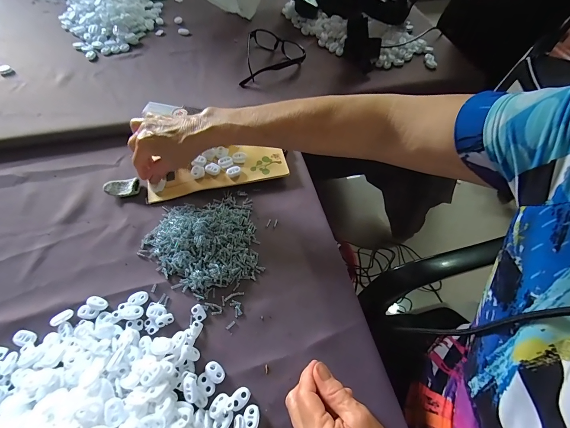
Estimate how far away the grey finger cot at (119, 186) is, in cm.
41.0
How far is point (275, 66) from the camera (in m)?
0.537
